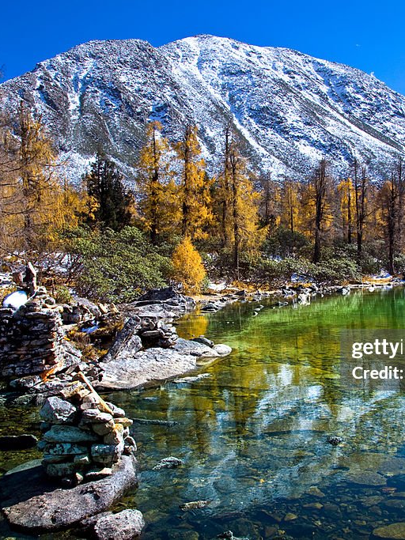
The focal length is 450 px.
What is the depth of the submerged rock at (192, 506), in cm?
579.5
